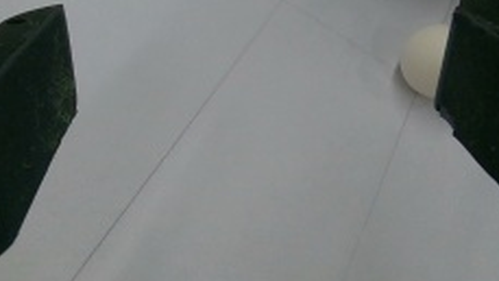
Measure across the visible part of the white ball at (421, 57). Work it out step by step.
Physical size ≈ 3.4 cm
Endpoints: (414, 89), (430, 26)
Size in the image = √((430 - 414)² + (89 - 26)²) = 65 px
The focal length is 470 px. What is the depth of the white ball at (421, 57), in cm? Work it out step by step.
Depth = focal length · physical size / size in the image = 470 · 3.4 / 65 = 24.6 cm
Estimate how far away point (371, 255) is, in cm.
20.6
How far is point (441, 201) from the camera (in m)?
0.23
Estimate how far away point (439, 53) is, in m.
0.24
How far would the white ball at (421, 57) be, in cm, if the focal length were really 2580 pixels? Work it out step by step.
Depth = focal length · physical size / size in the image = 2580 · 3.4 / 65 = 135.0 cm
